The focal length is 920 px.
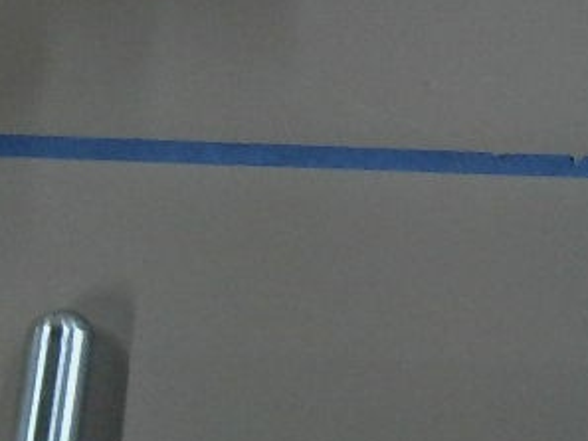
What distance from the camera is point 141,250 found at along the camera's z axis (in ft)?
1.228

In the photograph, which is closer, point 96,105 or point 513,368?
point 513,368

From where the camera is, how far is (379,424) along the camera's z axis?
351 millimetres

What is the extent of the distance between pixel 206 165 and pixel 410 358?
113 mm

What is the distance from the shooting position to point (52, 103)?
0.390m

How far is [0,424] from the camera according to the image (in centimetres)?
36.7

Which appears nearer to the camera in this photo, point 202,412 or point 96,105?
point 202,412

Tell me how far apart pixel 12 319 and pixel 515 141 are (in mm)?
211

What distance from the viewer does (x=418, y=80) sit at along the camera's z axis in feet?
1.234

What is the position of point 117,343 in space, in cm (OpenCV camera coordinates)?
(-6.8, 4.8, 36.8)

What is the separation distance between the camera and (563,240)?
0.357 m

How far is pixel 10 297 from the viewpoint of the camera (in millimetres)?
376

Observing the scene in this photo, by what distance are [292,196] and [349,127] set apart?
37mm

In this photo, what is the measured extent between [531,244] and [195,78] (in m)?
0.153

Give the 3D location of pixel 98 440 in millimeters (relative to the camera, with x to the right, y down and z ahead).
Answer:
(-73, 83, 359)

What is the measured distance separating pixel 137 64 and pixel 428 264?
14.6 cm

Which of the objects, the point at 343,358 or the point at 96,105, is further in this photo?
the point at 96,105

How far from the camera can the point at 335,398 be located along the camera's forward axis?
355 mm

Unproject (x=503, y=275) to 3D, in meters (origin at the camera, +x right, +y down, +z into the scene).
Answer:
(0.083, 0.022, 0.357)

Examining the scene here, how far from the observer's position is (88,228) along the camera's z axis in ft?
1.241

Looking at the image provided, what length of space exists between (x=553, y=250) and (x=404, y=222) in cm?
6.0
